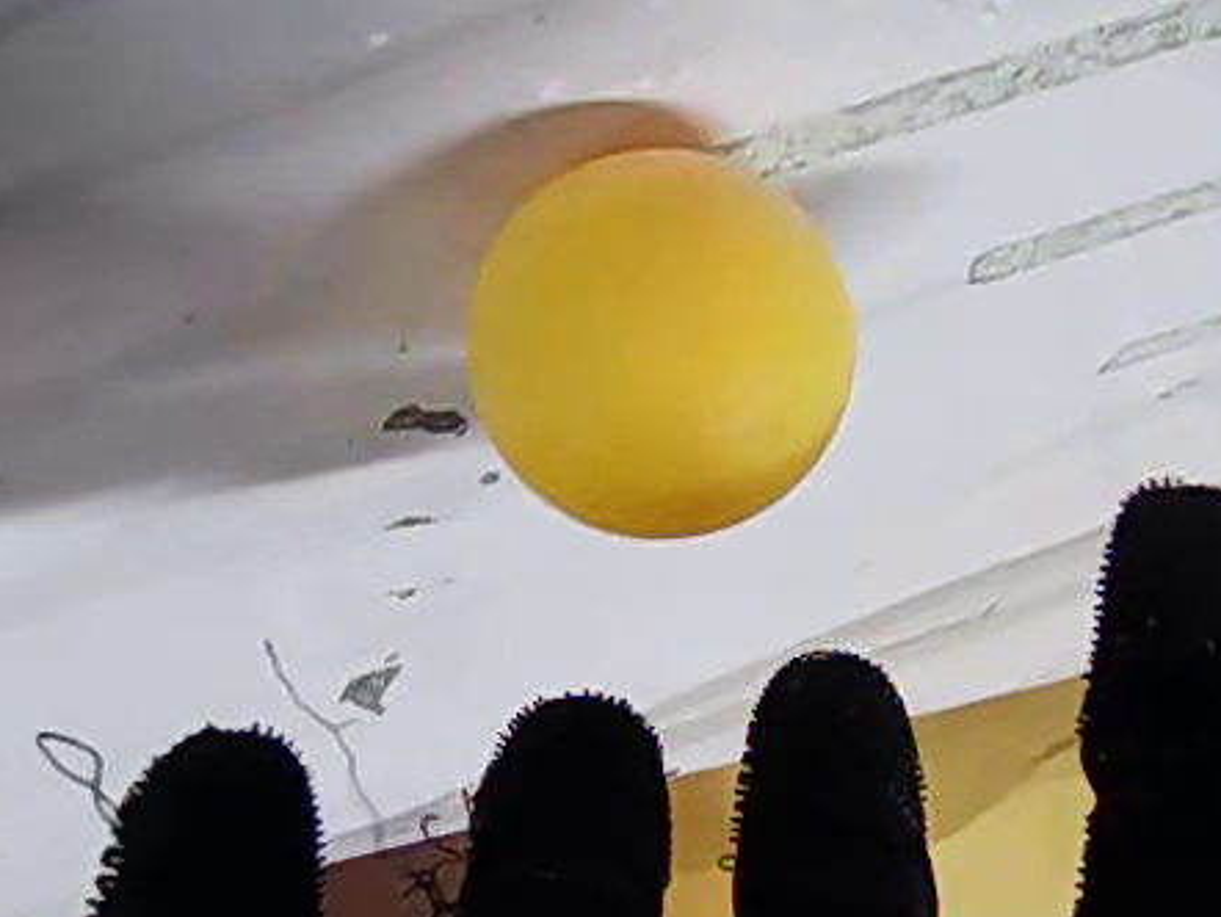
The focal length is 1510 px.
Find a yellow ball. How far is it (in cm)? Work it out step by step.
Pixel: (658, 307)
Edge pixels: (661, 150), (661, 537)
Size in the image = 537 - 150 = 387 px
Real size ≈ 3.8 cm
Distance from the camera = focal length * real size / size in the image = 1510 * 3.8 / 387 = 14.8 cm
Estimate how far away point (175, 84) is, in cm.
12.8
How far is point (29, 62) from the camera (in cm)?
12.0
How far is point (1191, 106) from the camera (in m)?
0.190
